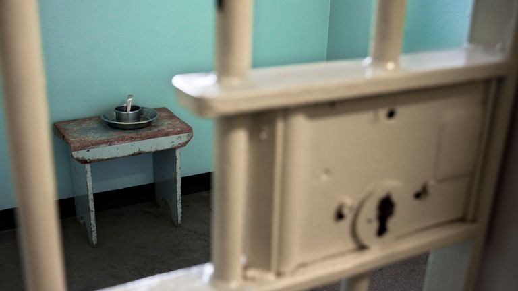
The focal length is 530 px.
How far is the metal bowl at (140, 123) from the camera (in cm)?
258.0
